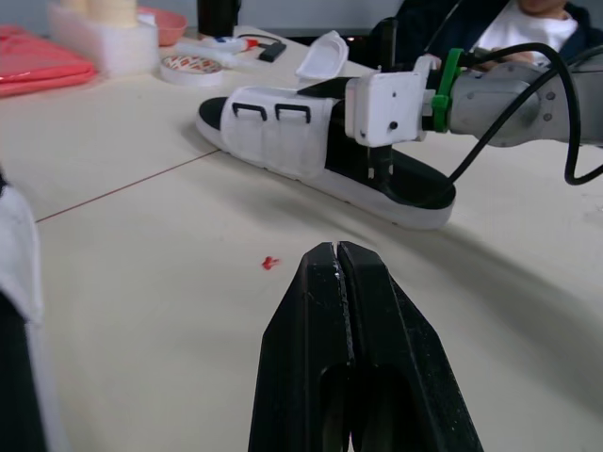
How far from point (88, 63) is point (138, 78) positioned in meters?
0.061

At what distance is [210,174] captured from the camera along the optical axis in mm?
326

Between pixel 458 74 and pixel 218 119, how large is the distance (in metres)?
0.222

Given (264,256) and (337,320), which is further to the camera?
(264,256)

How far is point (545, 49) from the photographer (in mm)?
236

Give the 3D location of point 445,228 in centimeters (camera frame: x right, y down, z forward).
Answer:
(12.2, 0.2, 32.1)

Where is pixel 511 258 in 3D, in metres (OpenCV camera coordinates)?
(0.171, 0.027, 0.305)

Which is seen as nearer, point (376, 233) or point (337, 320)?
point (337, 320)

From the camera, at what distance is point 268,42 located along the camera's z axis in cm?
75.2

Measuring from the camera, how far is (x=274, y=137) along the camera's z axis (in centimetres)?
33.1

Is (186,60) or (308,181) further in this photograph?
(186,60)

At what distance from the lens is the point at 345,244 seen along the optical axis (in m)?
0.085

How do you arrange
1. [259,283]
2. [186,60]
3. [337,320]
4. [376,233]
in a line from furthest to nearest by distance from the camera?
1. [186,60]
2. [376,233]
3. [259,283]
4. [337,320]

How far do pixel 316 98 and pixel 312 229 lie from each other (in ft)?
0.377

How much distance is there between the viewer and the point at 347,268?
0.255 ft

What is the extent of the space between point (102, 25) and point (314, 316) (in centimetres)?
54.5

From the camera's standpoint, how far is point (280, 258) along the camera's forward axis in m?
0.258

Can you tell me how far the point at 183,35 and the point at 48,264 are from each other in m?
0.586

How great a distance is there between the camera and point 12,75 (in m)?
0.389

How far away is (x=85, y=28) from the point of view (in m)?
0.474

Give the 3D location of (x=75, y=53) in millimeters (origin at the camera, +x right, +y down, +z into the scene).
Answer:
(-316, -239, 508)

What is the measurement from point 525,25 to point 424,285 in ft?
3.450

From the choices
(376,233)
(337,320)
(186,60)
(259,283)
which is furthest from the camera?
(186,60)
